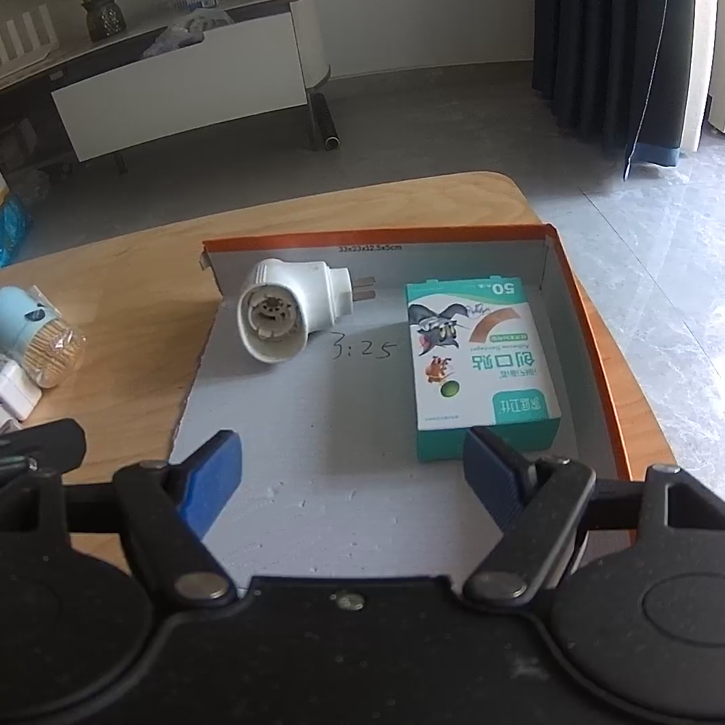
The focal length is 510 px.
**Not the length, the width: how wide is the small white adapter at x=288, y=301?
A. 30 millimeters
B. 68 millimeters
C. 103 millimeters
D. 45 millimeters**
B.

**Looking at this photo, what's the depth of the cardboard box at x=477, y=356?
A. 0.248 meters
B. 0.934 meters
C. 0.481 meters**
A.

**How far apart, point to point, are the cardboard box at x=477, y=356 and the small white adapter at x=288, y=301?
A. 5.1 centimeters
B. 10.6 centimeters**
B.

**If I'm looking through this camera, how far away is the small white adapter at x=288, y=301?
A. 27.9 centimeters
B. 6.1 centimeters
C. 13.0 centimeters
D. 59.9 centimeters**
A.

